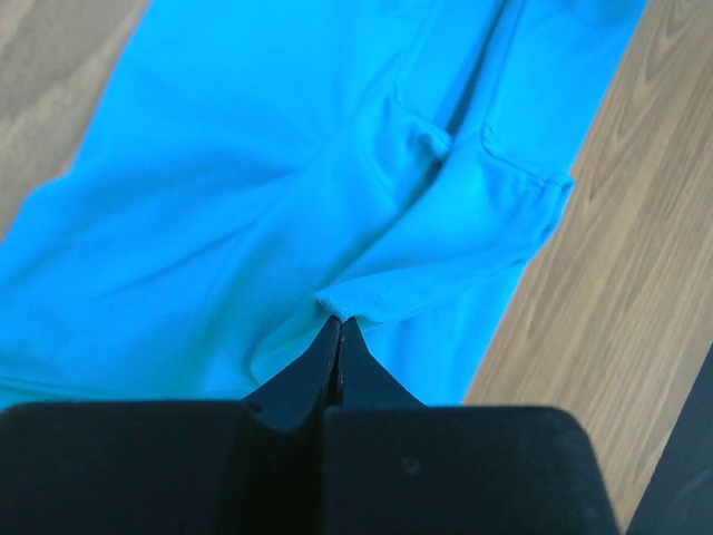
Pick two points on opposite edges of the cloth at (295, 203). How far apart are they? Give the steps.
Physical span ≈ 26.6 cm
Endpoints: (25, 203), (565, 203)
Span in the image = 565 - 25 = 540 px
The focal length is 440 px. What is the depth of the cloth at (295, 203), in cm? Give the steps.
Distance from the camera = focal length × physical span / span in the image = 440 × 26.6 / 540 = 21.7 cm
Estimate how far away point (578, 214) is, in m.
0.281
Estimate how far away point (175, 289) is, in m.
0.193
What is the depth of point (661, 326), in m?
0.325
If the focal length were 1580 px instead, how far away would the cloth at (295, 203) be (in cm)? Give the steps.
Distance from the camera = focal length × physical span / span in the image = 1580 × 26.6 / 540 = 77.8 cm
